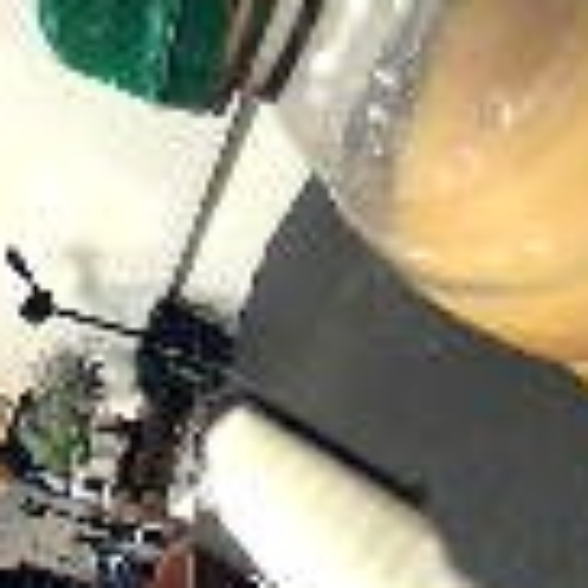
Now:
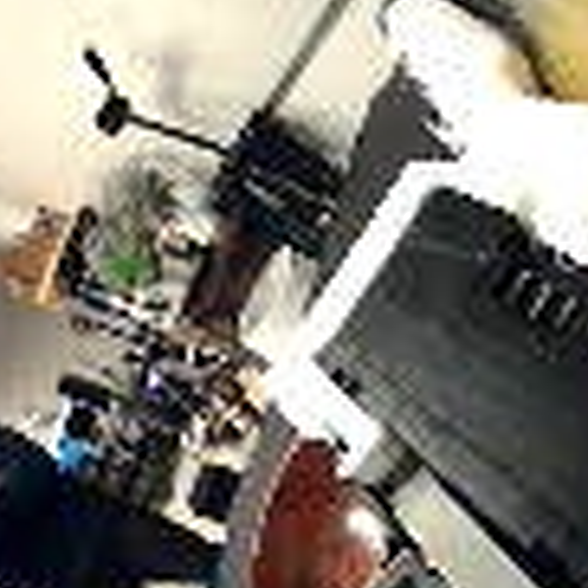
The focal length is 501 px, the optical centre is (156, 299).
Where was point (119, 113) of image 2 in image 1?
[42, 305]
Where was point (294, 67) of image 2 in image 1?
[191, 246]
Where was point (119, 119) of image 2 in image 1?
[42, 311]
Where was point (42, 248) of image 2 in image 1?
out of view
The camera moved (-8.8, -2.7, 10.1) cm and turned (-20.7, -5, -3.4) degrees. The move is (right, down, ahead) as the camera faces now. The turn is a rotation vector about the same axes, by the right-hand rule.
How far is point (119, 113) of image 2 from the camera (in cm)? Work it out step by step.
In image 1: (42, 305)
Lens distortion: too large to triangulate
Depth ≈ 116.2 cm
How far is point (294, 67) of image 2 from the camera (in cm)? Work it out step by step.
In image 1: (191, 246)
Lens distortion: too large to triangulate
Depth ≈ 94.2 cm
